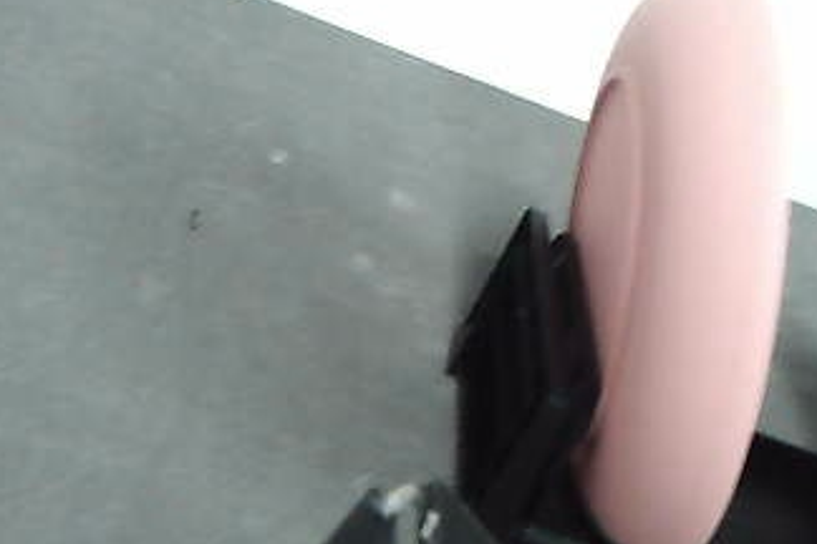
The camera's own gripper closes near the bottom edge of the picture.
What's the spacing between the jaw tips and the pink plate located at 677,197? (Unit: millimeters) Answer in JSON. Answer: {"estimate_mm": 198}
